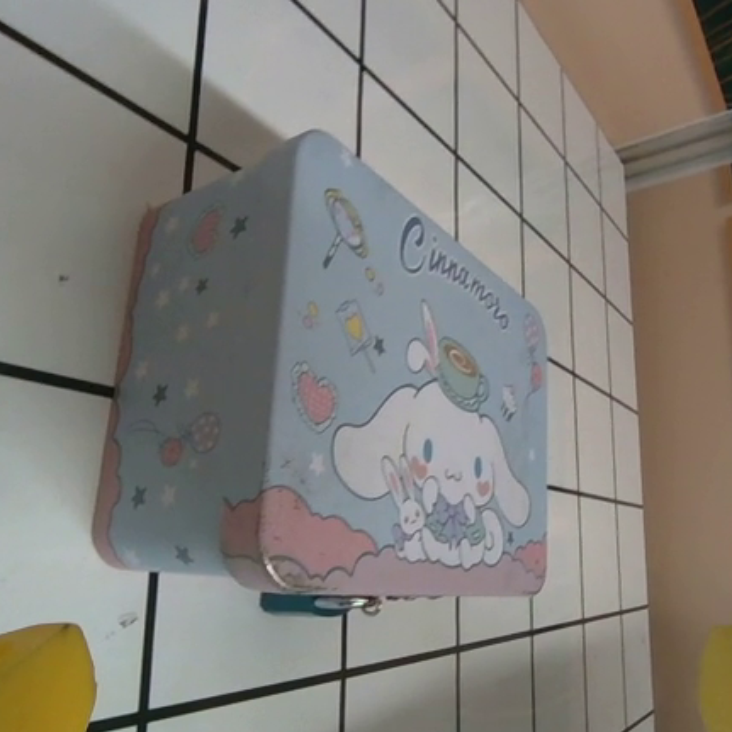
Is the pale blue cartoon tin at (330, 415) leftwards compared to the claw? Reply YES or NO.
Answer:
YES
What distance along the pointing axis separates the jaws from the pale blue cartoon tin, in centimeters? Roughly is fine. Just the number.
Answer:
9
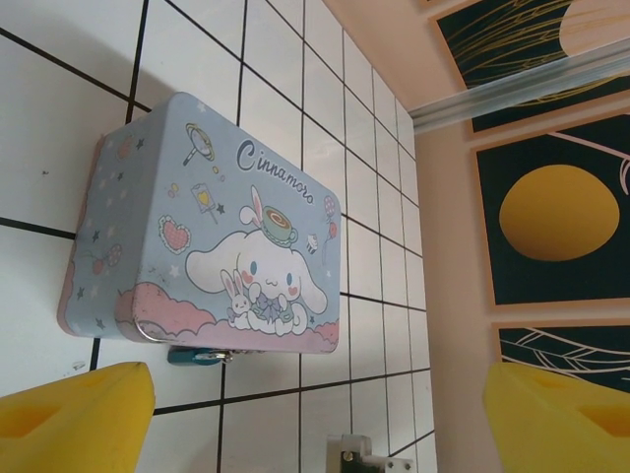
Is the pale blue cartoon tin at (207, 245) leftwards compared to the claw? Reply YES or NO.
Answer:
YES
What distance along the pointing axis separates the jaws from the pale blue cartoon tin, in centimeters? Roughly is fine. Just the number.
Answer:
11
